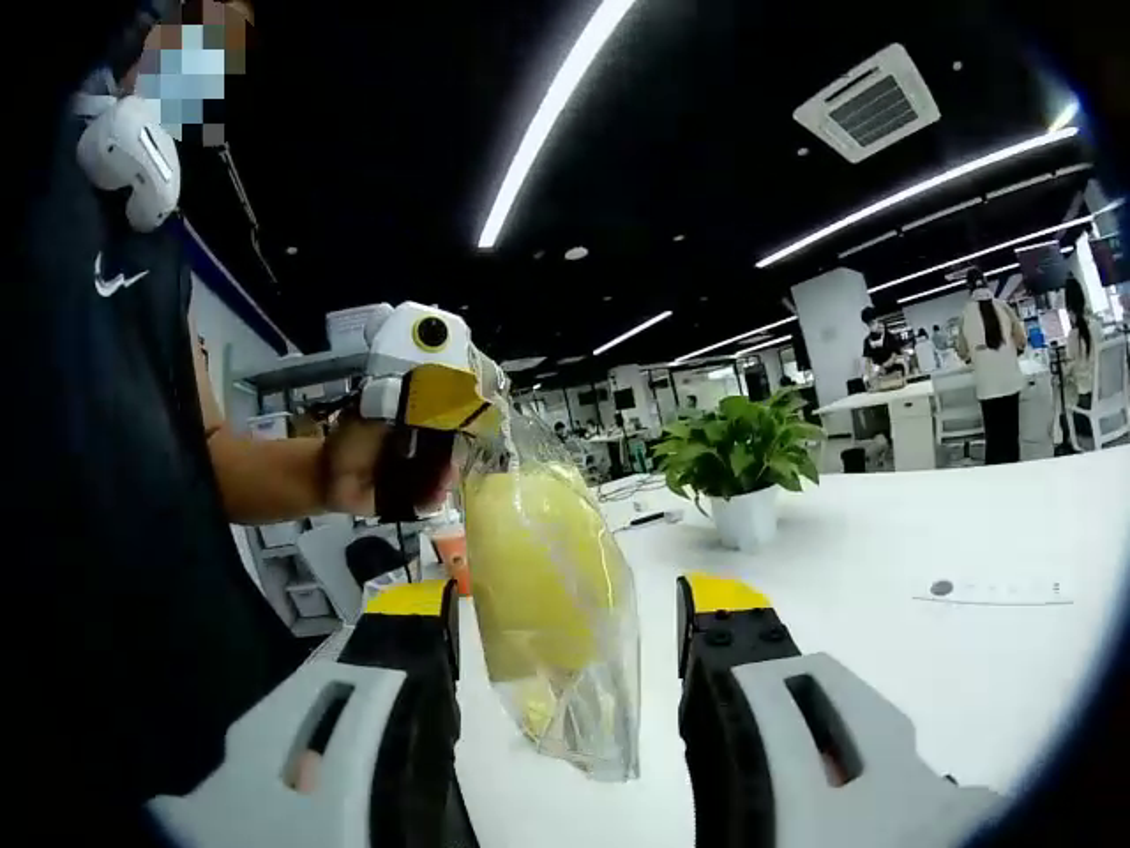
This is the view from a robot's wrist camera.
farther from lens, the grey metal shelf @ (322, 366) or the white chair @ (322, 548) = the grey metal shelf
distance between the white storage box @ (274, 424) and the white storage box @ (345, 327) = 77.0 cm
